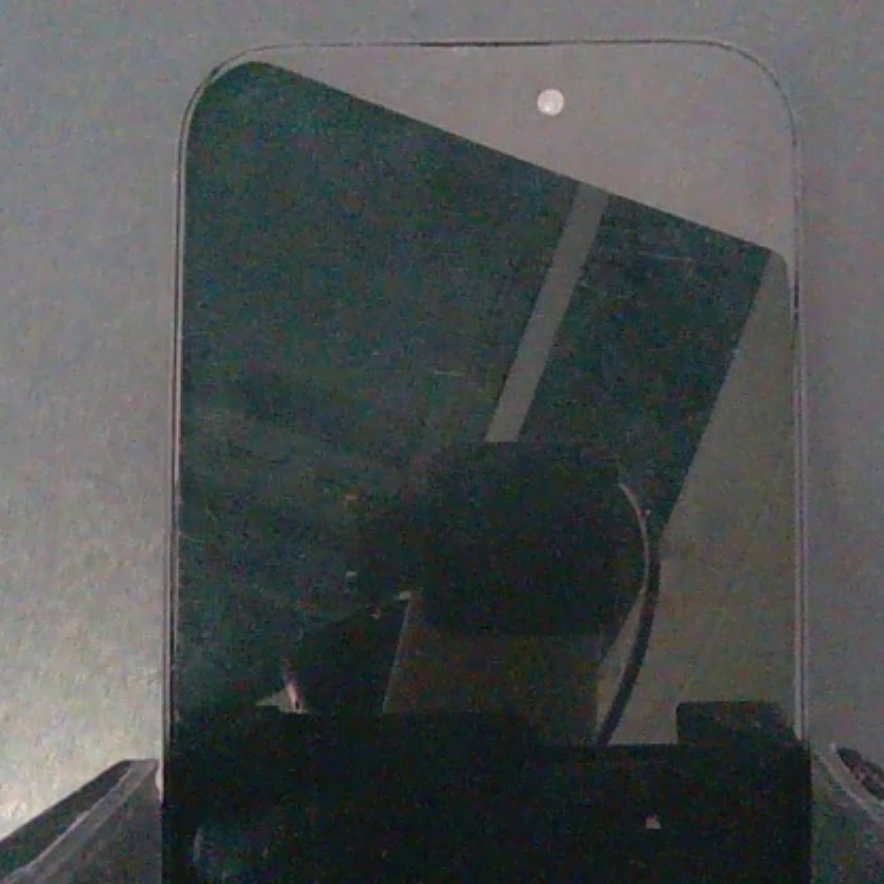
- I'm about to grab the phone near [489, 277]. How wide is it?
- 0.074m
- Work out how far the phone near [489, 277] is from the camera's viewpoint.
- 0.097m
